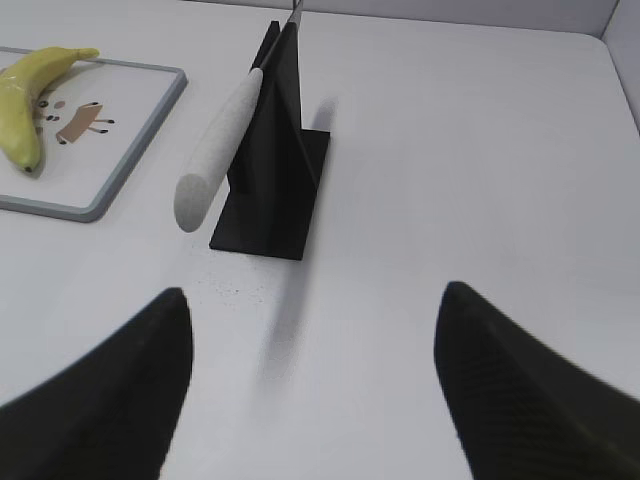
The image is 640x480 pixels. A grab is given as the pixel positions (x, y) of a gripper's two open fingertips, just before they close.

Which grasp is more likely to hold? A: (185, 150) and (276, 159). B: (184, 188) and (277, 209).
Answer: A

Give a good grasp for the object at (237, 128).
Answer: [[196, 133], [283, 146]]

